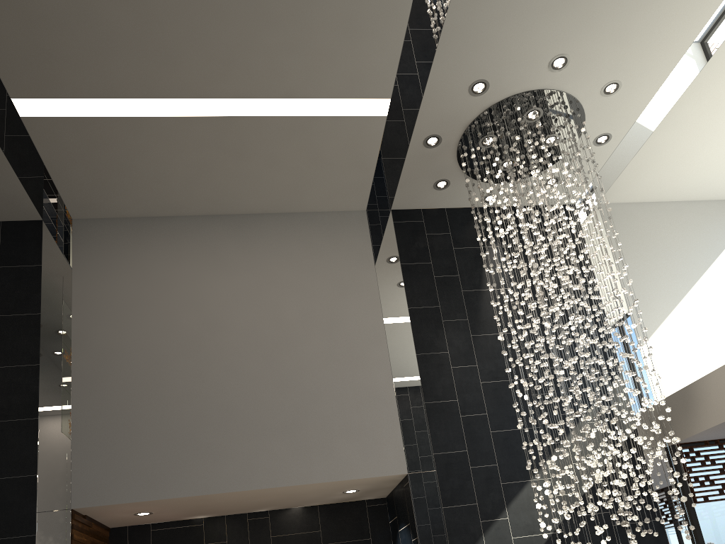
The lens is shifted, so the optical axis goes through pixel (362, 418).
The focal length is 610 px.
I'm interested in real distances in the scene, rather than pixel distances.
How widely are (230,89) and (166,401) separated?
2.89m

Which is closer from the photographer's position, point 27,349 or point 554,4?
point 554,4

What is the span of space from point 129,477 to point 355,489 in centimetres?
229

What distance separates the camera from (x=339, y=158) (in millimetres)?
6209

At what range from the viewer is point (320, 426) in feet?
20.4

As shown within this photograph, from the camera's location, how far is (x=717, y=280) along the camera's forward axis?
746 cm

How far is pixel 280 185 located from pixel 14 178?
256 centimetres

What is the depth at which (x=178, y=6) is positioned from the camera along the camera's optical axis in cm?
448

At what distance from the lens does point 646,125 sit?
20.9 ft

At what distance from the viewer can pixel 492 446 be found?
21.0 feet

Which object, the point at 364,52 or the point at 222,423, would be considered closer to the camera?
the point at 364,52

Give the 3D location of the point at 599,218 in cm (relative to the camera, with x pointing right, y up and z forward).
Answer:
(291, 246, 751)

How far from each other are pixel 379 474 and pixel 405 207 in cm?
321

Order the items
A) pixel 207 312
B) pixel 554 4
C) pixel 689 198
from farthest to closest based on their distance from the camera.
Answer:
pixel 689 198
pixel 207 312
pixel 554 4

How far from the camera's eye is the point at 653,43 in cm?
536

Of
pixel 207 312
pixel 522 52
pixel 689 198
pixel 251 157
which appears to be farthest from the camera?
pixel 689 198

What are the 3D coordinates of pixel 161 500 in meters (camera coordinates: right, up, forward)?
(-1.92, -0.78, 5.81)

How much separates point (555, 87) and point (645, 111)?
115cm

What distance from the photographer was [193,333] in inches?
249

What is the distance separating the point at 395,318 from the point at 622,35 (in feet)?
10.6

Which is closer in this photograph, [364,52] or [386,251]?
[364,52]

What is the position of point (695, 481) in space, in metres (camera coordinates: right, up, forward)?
(3.53, -0.66, 6.46)

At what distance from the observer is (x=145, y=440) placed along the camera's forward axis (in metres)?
5.92
